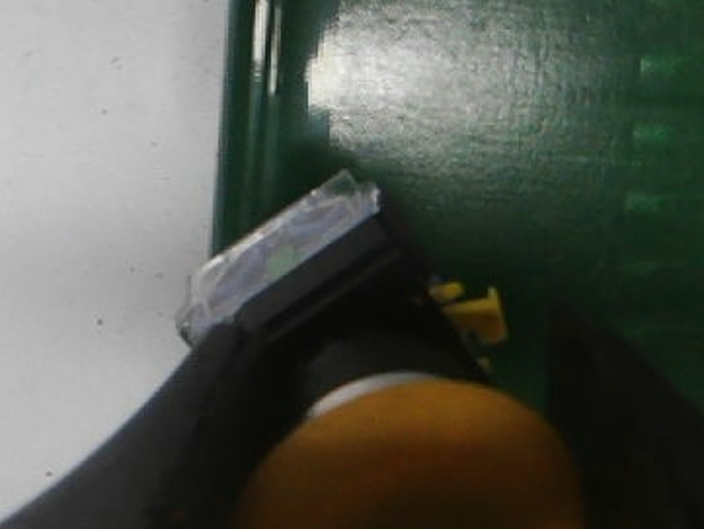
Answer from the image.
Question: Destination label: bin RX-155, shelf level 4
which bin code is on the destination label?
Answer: The bin code is RX-155.

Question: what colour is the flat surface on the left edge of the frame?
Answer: White or light grey

Question: Along the viewing direction, how far away is the surface at [548, 453] in inches? Number only.
Answer: 4.1

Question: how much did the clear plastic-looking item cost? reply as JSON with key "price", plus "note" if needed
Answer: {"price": null, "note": "can't tell the price from the photo"}

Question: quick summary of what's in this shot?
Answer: A wrist-camera view of dark gripper fingers and a blurry orange rounded part, with a clear plastic-looking item and a small yellow piece over a shiny green tray on a pale surface.

Question: Give me the depth of the spot at [404, 526]. Use inches. Number only.
Answer: 4.0

